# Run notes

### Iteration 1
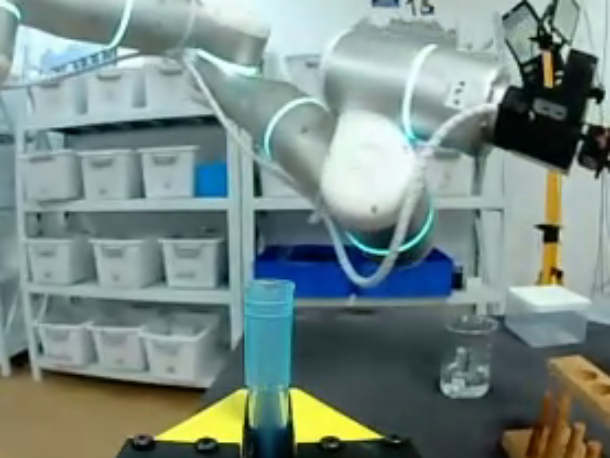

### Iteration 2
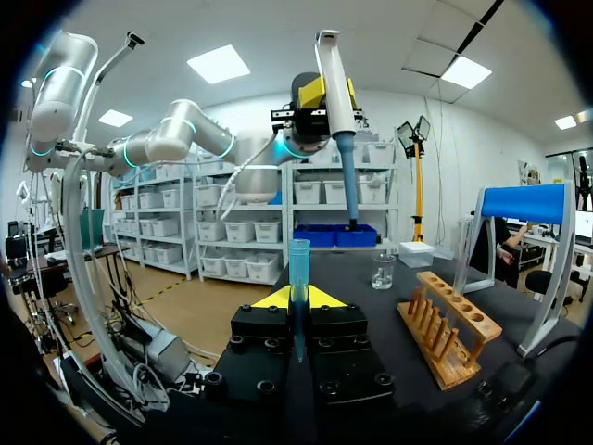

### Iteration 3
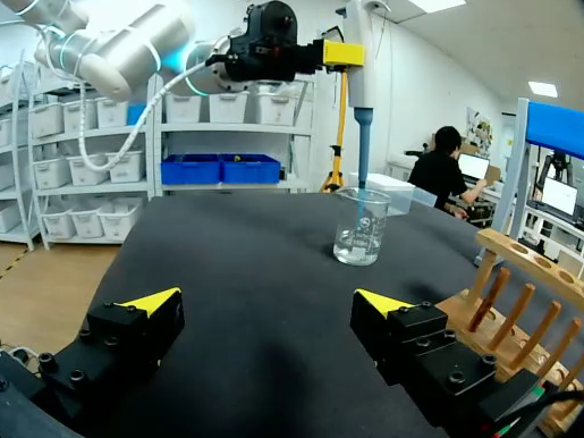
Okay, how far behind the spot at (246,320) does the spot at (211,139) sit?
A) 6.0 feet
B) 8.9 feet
A)
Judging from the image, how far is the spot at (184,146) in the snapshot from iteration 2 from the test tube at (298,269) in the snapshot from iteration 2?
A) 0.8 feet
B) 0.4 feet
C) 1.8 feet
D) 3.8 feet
C)
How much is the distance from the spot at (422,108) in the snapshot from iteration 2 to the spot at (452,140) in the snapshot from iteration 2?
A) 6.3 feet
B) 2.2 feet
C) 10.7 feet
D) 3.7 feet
B)
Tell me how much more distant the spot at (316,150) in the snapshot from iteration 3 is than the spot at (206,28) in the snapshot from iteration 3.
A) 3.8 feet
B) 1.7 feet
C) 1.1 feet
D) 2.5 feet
D)
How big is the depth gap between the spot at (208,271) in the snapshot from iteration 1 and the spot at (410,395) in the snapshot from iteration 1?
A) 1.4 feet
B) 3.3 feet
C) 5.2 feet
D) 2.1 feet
C)
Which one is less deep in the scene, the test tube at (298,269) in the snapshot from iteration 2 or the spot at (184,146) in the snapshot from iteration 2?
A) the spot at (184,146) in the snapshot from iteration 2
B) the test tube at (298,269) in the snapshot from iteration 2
B)
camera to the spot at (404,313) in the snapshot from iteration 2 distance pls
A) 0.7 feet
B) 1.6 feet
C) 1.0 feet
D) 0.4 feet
C)
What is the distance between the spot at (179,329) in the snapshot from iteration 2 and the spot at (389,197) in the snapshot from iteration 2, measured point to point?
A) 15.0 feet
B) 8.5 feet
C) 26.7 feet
B)
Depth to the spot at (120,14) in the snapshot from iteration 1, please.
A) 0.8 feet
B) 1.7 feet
B)
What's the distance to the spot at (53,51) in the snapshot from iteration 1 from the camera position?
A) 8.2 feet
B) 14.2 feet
A)
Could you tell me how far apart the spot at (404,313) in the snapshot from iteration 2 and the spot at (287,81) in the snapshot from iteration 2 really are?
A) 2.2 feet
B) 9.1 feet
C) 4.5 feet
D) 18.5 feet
B)
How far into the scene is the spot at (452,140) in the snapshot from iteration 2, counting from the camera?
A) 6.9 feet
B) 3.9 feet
A)
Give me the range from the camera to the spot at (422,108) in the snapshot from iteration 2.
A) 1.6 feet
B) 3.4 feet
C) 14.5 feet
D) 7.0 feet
D)
